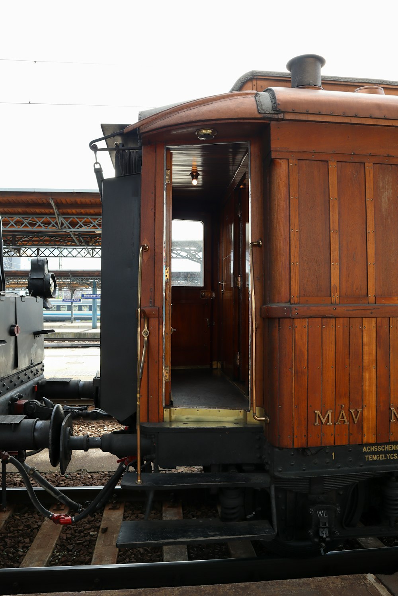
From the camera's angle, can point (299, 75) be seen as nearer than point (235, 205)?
Yes

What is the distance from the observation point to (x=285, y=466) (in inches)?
101

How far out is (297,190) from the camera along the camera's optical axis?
8.64 ft

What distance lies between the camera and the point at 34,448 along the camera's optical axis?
3035mm

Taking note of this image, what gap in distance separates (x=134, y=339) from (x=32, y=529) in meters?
2.19

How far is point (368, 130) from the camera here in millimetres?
2689

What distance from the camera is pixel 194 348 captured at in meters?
5.48

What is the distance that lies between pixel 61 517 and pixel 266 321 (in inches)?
86.8

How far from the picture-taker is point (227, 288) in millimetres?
4879

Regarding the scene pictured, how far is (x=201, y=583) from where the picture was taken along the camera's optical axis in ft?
9.03

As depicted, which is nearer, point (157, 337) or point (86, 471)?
point (157, 337)

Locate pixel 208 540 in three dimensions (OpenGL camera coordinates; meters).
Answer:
(0.06, -1.57, -2.36)

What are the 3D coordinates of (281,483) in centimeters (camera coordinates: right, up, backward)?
(59, -133, -261)

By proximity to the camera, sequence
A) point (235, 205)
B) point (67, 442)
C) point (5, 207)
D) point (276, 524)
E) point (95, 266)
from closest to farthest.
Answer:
point (276, 524)
point (67, 442)
point (235, 205)
point (5, 207)
point (95, 266)

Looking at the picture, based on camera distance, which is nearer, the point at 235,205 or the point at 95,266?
the point at 235,205

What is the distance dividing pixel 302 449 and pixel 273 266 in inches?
52.0

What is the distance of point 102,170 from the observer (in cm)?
303

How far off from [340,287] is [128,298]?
1.63 m

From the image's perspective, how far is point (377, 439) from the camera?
104 inches

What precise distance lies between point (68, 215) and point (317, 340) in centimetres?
1284

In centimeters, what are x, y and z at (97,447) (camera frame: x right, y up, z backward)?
(-80, -118, -286)

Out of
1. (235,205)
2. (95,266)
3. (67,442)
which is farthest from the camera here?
(95,266)

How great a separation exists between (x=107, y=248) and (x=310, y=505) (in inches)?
97.8
